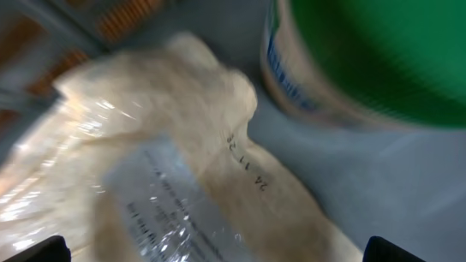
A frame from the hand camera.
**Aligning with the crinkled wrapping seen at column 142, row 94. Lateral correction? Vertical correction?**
2.6 centimetres left / 4.3 centimetres up

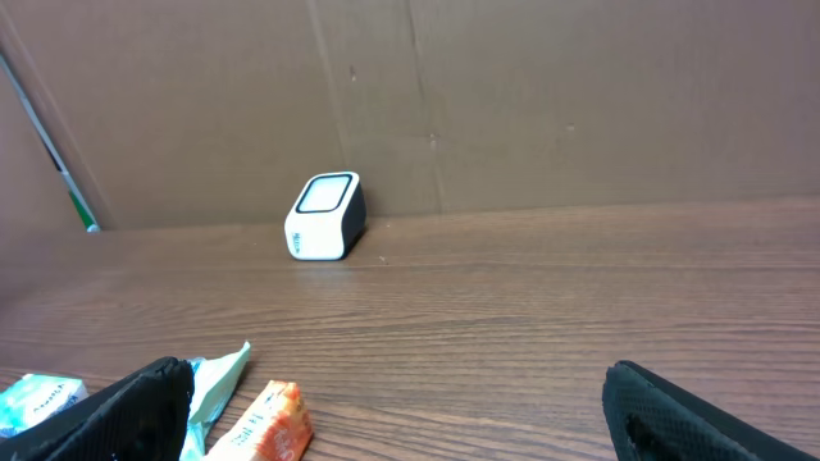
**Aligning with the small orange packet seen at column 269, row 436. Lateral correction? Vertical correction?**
8.9 centimetres left / 16.1 centimetres down

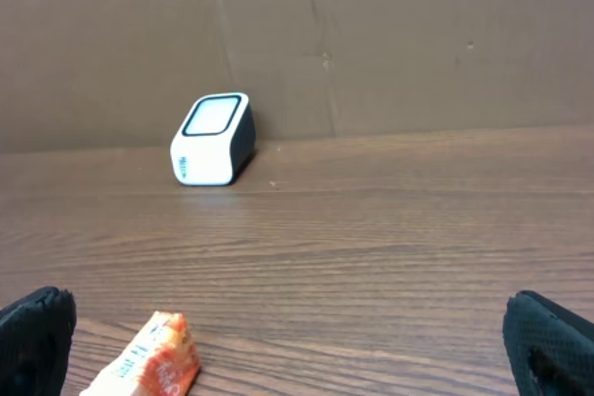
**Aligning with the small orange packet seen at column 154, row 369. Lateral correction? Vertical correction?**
8.9 centimetres left / 16.2 centimetres down

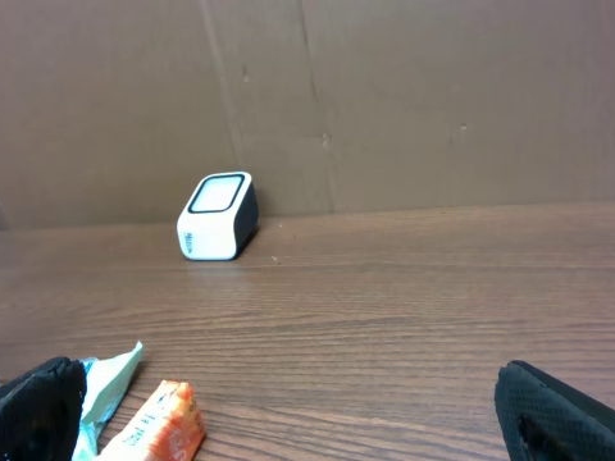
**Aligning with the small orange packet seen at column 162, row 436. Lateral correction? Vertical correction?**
8.9 centimetres left / 16.1 centimetres down

